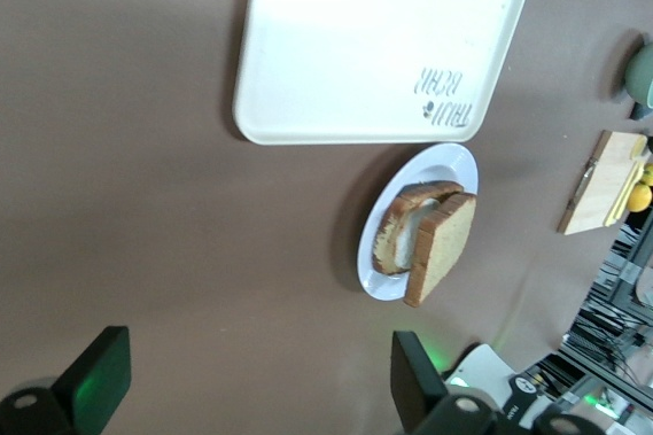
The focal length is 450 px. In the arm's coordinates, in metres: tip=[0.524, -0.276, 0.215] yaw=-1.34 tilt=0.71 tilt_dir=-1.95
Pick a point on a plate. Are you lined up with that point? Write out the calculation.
Plate: pixel (383, 288)
Where the gripper would land if lowered vertically: (100, 163)
Offset right in the picture: about 0.294 m
Offset up in the picture: about -0.246 m
Picture right, in the arm's axes = (cos(yaw), sin(yaw)) = (cos(-1.34), sin(-1.34)) = (0.229, -0.973)
Picture up, in the arm's axes = (-sin(yaw), cos(yaw)) = (0.973, 0.229)
Move = offset right * picture right + offset up * picture up = 0.294 * (0.229, -0.973) + (-0.246) * (0.973, 0.229) = (-0.172, -0.342) m
Goal = tip + move = (0.524, -0.276) + (-0.172, -0.342) = (0.352, -0.618) m
Distance to move = sqrt((-0.172)^2 + (-0.342)^2) = 0.383 m
Lined up (within 0.02 m)? 0.383 >= 0.02, so no
